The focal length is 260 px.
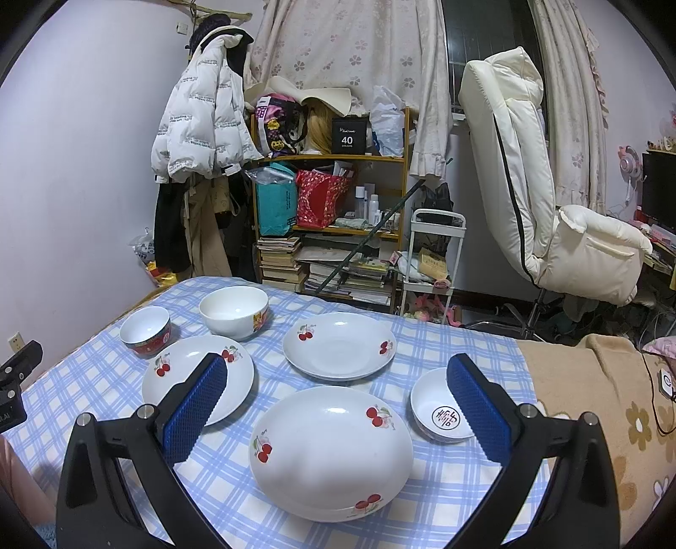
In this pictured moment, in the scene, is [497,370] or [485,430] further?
[497,370]

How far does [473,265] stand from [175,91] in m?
1.703

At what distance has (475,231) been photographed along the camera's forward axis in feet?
3.988

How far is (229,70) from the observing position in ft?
2.787

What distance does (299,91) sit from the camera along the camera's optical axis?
3.186 ft

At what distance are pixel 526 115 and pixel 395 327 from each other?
645 millimetres

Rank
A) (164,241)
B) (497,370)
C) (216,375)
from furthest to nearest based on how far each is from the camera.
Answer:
1. (164,241)
2. (497,370)
3. (216,375)

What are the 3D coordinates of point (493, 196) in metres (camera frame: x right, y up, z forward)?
(0.511, 0.274, 0.714)

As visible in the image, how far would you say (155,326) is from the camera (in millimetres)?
417

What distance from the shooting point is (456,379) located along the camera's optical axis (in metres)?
0.092

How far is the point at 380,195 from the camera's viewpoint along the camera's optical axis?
3.963ft

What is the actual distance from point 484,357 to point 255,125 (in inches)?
47.18

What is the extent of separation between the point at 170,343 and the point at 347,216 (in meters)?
0.972

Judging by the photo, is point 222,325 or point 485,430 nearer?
point 485,430

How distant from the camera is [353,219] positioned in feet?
3.751

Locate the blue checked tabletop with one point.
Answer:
(467, 347)

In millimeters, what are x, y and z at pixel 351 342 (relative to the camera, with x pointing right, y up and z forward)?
(25, -112, 460)

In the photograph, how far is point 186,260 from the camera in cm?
113.5
